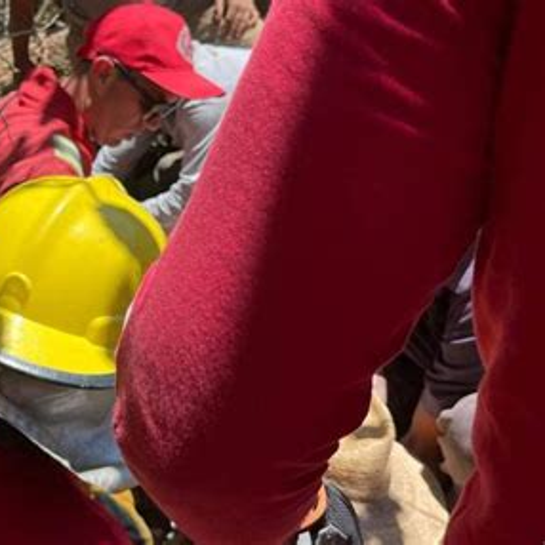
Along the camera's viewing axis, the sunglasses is 3.6 metres out.
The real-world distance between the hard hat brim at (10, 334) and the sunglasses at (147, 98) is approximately 1.2 metres.
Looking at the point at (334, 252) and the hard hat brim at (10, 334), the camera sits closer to the point at (334, 252).
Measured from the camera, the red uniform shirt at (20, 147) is 3.2 metres away.
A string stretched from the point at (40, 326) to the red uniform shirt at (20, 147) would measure 0.8 metres.
